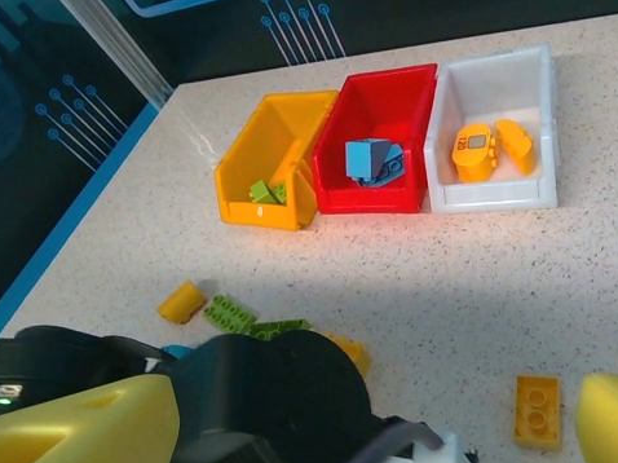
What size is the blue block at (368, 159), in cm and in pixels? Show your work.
True span ≈ 4.4 cm
Edges: (368, 139), (368, 179)
Span in pixels = 179 - 139 = 40 px
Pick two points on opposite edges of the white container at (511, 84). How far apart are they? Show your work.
True span ≈ 12.3 cm
Edges: (427, 133), (554, 125)
Span in pixels = √((554 - 427)² + (133 - 125)²) = 127 px
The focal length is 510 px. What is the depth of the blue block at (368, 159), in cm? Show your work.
Distance from the camera = focal length × true span / span in pixels = 510 × 4.4 / 40 = 56.1 cm
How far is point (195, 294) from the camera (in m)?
0.577
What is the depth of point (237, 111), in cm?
84.4
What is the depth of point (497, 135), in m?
0.566
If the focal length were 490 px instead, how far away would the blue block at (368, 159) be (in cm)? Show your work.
Distance from the camera = focal length × true span / span in pixels = 490 × 4.4 / 40 = 53.9 cm
